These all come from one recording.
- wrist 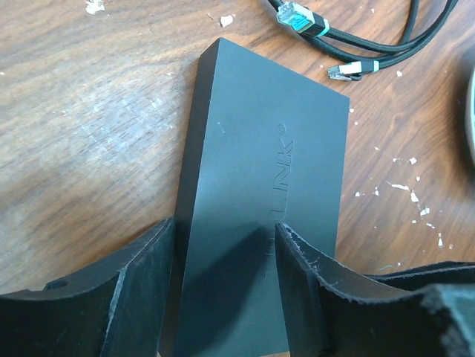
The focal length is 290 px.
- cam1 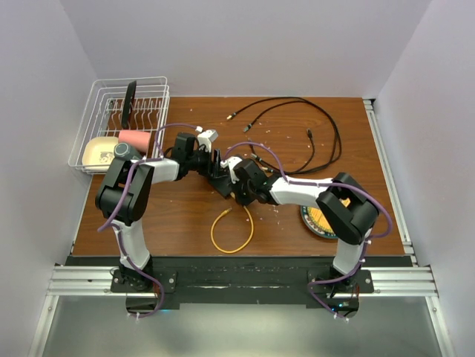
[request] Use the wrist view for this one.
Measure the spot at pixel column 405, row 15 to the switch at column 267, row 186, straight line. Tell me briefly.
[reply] I get 9.9 in.
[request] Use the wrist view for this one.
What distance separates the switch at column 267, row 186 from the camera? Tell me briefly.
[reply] About 6.0 in.
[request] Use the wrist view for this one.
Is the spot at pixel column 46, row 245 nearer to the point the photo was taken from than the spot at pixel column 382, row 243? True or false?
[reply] true
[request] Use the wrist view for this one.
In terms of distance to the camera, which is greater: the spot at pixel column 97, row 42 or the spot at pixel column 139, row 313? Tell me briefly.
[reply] The more distant is the spot at pixel column 97, row 42.
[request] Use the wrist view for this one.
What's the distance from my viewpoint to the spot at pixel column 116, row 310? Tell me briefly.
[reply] The camera is 2.9 in from the spot at pixel column 116, row 310.
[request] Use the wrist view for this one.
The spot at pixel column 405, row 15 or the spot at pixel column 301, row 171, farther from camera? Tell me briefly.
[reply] Probably the spot at pixel column 405, row 15.
